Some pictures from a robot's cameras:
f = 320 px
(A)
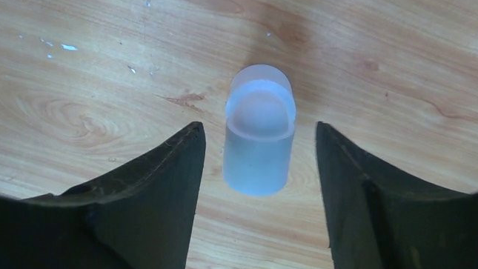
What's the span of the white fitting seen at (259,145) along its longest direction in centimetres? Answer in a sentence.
The estimate for the length of the white fitting seen at (259,145) is 7.0 cm.
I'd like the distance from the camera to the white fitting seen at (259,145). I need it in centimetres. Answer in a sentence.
The white fitting seen at (259,145) has a depth from the camera of 14.4 cm.
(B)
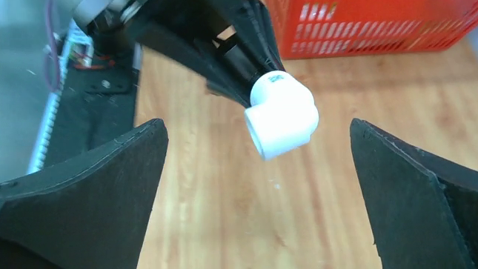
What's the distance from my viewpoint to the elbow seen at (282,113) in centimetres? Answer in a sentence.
The depth of the elbow seen at (282,113) is 19.1 cm.
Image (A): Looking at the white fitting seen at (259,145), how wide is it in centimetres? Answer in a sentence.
From the image, the width of the white fitting seen at (259,145) is estimated at 3.3 cm.
